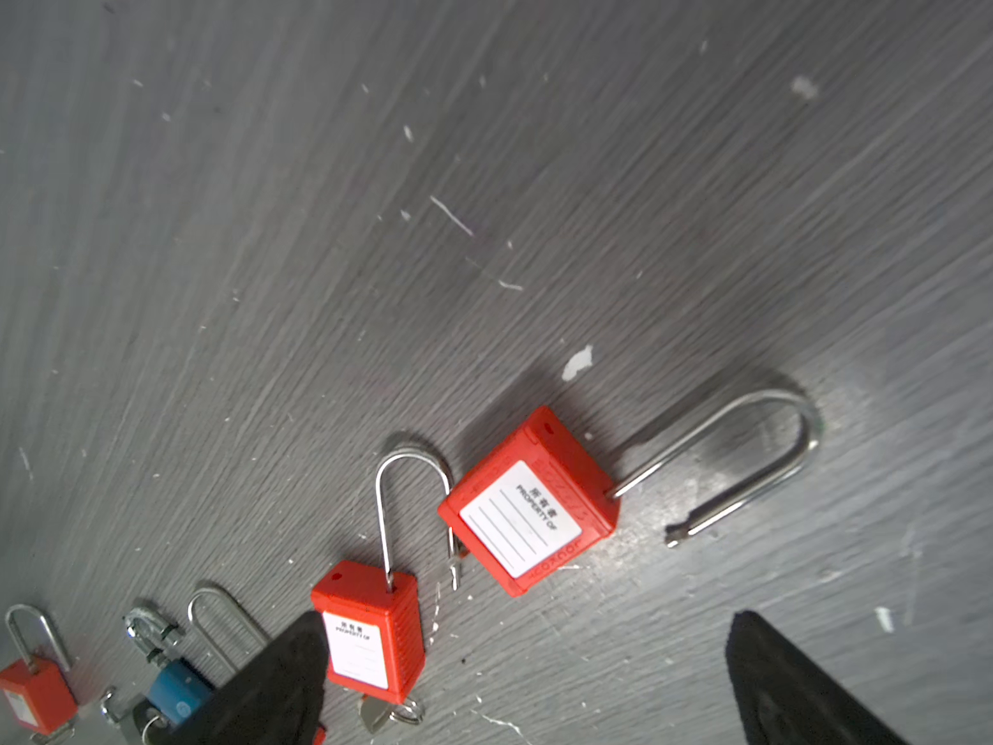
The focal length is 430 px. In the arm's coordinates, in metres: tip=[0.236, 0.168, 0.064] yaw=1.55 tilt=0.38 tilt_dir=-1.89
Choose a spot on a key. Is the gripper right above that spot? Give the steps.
Key: pixel (374, 715)
Where the gripper would land: (573, 524)
Error right in the image: about -0.090 m
Error up in the image: about -0.122 m
Image right, in the arm's axes = (cos(yaw), sin(yaw)) = (cos(1.55), sin(1.55)) = (0.021, 1.000)
Image up, in the arm's axes = (-sin(yaw), cos(yaw)) = (-1.000, 0.021)
Move = error right * image right + error up * image up = -0.090 * (0.021, 1.000) + (-0.122) * (-1.000, 0.021) = (0.120, -0.093) m
Goal = tip + move = (0.236, 0.168) + (0.120, -0.093) = (0.356, 0.075) m
Distance to move = sqrt(0.120^2 + (-0.093)^2) = 0.152 m
Lined up (within 0.02 m)? 0.152 >= 0.02, so no
